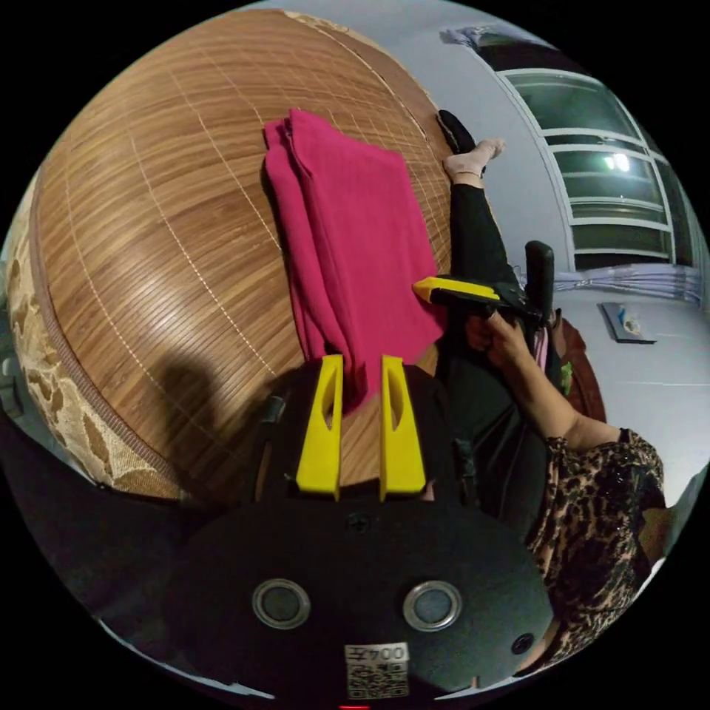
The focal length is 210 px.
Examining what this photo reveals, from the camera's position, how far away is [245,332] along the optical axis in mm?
164

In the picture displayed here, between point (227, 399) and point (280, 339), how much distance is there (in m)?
0.07

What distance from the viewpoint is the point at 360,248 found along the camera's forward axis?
23.8 cm

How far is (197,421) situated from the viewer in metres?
0.13

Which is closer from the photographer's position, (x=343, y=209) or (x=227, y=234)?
(x=227, y=234)

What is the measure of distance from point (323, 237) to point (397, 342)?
17.8cm

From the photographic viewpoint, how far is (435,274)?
35.3 cm

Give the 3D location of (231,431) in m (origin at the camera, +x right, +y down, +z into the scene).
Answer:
(-0.108, 0.060, 0.155)

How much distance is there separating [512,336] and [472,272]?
217 mm

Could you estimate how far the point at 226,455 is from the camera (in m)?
0.15

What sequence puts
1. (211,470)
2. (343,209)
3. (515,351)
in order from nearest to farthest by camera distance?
(211,470) < (343,209) < (515,351)

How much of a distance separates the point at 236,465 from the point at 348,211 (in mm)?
301

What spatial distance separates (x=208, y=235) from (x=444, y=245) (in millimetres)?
512

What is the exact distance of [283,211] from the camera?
0.16 m

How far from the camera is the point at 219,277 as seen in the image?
5.63 inches

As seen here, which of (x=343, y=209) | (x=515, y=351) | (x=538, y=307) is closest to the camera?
(x=343, y=209)

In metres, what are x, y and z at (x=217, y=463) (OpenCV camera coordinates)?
(-0.120, 0.087, 0.143)

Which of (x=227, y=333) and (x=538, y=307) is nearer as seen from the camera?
(x=227, y=333)

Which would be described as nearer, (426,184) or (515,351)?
(515,351)

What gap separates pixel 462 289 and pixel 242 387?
1.057 feet

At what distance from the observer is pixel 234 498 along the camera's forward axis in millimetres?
151

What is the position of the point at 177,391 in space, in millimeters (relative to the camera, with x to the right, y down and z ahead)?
(-138, 23, 124)

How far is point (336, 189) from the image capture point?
199mm
